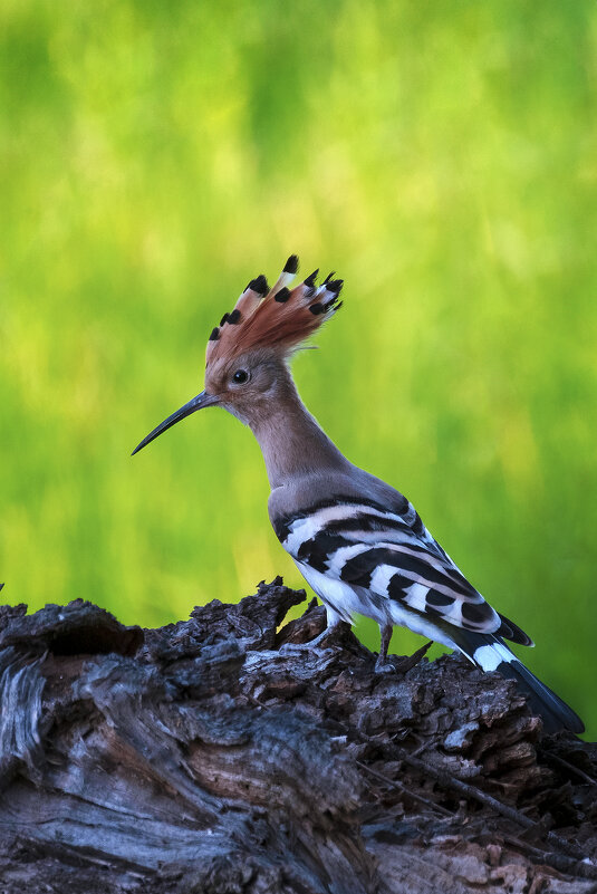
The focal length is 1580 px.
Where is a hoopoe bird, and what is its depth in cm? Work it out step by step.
Location: (347, 497)
Edge pixels: (223, 316), (548, 728)
Size in the image = sqrt((548 - 223)**2 + (728 - 316)**2) = 525 px
True size ~ 27.5 cm
Depth = focal length * true size / size in the image = 1580 * 27.5 / 525 = 82.8 cm
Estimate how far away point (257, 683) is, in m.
0.729
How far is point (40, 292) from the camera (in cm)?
104.0
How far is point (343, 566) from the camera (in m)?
0.803
